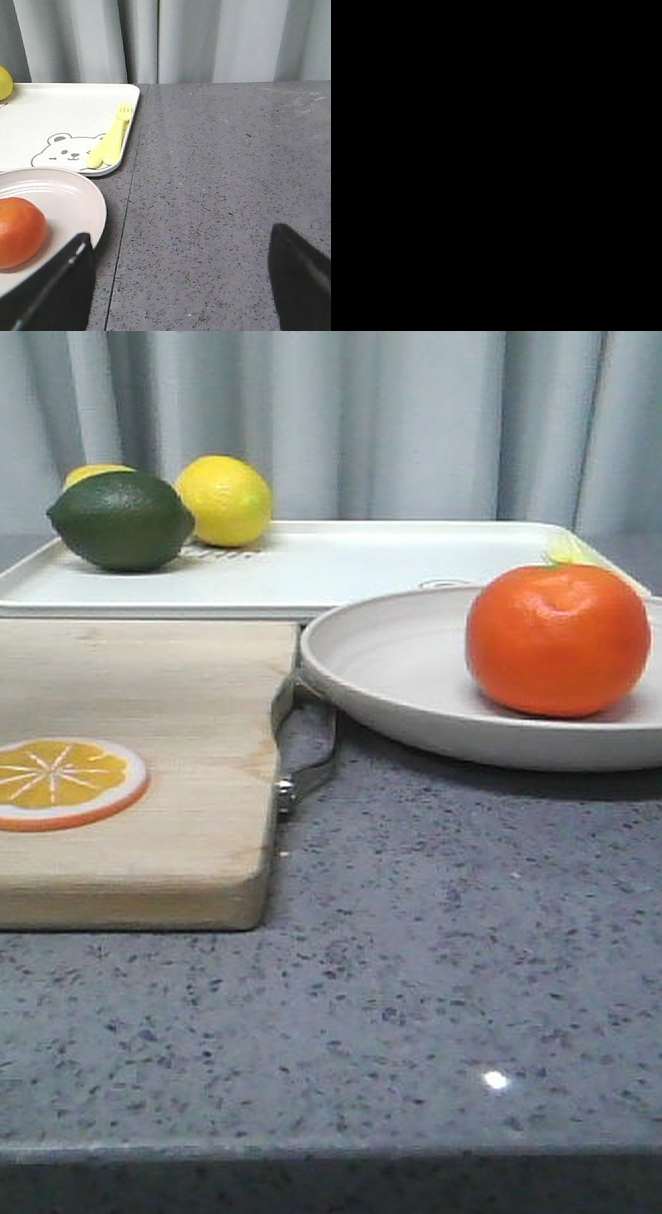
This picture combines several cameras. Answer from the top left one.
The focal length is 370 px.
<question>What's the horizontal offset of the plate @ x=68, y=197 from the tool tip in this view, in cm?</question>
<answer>Left 13.9 centimeters</answer>
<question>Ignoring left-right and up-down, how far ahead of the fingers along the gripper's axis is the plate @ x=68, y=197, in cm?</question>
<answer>~30.8 centimeters</answer>
